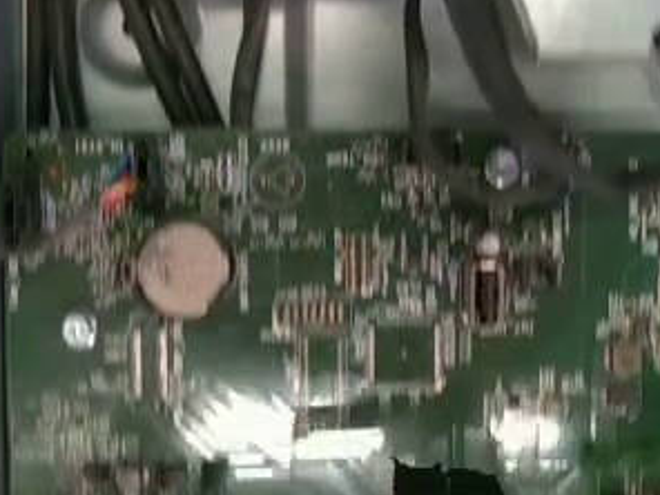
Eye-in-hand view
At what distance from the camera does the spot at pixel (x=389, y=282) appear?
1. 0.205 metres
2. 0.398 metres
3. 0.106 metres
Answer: 1.
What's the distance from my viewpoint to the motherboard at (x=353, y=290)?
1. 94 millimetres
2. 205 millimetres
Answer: 2.
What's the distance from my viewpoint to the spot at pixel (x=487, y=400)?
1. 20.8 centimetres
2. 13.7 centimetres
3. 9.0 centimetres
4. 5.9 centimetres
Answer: 1.
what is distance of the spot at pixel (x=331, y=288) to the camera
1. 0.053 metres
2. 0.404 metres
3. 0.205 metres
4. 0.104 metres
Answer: 3.
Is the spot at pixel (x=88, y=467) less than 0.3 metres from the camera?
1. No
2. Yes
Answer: 2.
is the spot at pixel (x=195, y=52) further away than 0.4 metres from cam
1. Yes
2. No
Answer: 2.
